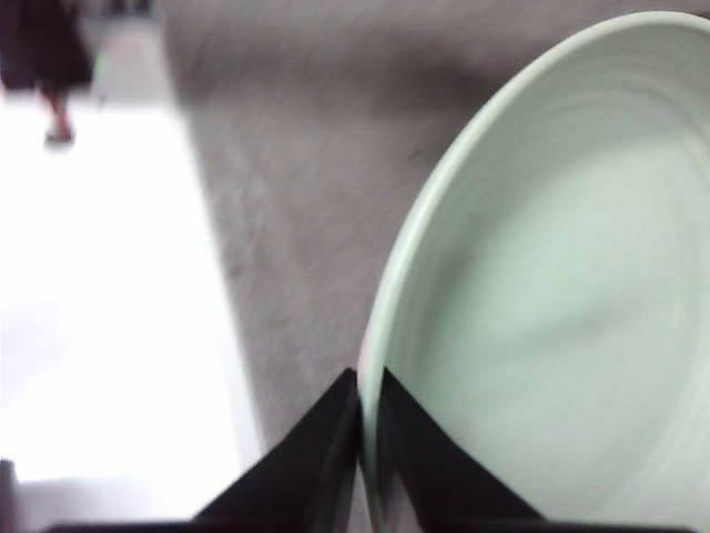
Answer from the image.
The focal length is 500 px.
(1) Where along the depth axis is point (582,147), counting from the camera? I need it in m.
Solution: Roughly 0.134 meters
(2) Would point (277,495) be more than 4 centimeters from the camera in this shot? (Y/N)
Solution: Y
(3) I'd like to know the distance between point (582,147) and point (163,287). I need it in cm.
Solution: Roughly 25.3 centimeters
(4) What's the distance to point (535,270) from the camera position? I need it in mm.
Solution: Roughly 138 millimeters
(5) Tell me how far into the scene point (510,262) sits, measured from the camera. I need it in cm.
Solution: Roughly 13.5 centimeters
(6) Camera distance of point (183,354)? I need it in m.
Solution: Roughly 0.289 meters
